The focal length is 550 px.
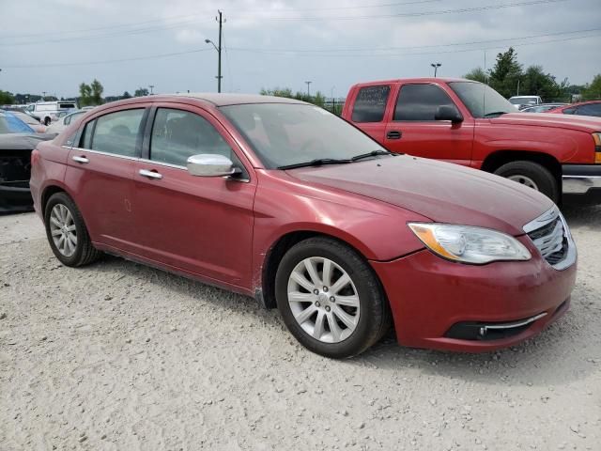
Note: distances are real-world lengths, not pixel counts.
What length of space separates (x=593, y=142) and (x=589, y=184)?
1.49 feet

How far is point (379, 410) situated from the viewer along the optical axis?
269 centimetres

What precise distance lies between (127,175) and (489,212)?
8.43 ft

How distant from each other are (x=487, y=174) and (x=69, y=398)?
3.04 m

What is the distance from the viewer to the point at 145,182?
3930 mm

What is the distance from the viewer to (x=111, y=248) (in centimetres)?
442

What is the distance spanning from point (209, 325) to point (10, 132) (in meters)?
5.88

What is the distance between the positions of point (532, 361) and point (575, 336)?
0.48 metres

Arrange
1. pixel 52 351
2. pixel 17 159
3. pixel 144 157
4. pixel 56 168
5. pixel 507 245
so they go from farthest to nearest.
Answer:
pixel 17 159 > pixel 56 168 > pixel 144 157 > pixel 52 351 > pixel 507 245

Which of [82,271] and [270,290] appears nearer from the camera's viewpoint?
[270,290]

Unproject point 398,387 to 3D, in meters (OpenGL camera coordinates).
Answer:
(0.51, -0.85, -2.89)

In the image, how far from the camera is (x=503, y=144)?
6301 millimetres

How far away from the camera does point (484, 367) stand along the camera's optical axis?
307cm

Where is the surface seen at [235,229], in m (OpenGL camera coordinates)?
(-0.41, -0.03, -3.42)

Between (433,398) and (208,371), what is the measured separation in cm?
121

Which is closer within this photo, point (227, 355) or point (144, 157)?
point (227, 355)

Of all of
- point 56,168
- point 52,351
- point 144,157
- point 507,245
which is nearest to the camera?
point 507,245

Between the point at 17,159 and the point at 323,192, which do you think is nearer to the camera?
the point at 323,192

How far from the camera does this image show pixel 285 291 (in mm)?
3254

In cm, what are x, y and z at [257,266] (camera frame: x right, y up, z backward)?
(-26, -25, -336)

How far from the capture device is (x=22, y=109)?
46.1m

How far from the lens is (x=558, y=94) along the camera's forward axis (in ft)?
191

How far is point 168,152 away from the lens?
3922 mm
